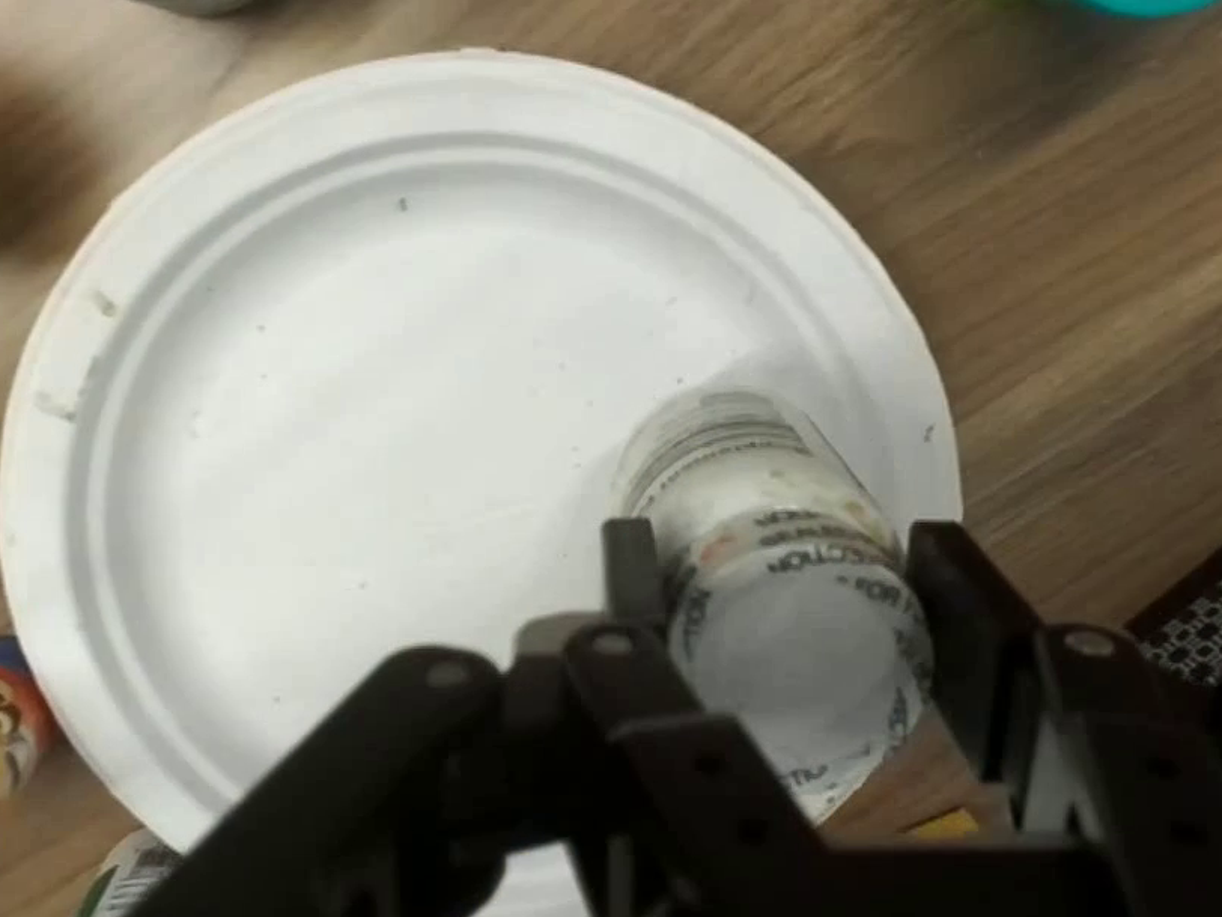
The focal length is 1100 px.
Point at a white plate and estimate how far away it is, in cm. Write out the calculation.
Pixel: (470, 247)
Endpoints: (2, 568), (834, 212)
Size in the image = sqrt((834 - 2)^2 + (568 - 212)^2) = 905 px
True size: about 19.8 cm
Depth = focal length * true size / size in the image = 1100 * 19.8 / 905 = 24.1 cm
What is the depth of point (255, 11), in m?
0.237
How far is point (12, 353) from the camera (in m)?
0.254
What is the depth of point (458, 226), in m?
0.249
